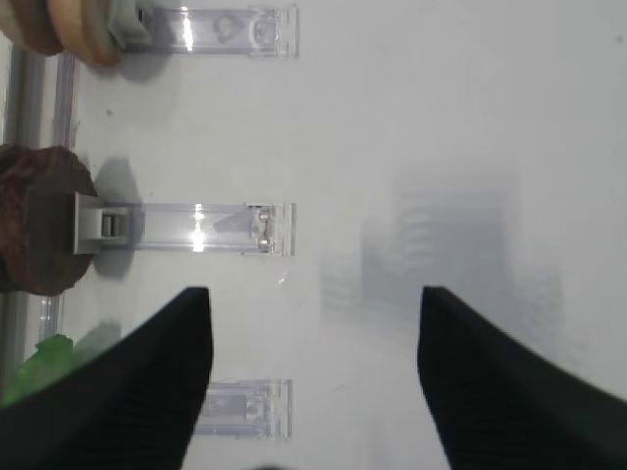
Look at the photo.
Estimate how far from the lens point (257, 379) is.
about 0.346 m
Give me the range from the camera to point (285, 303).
about 0.348 m
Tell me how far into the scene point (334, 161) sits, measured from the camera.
about 0.351 m
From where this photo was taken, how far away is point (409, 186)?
about 0.349 m
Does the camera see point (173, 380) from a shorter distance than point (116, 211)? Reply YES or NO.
YES
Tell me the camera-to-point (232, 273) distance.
about 0.349 m
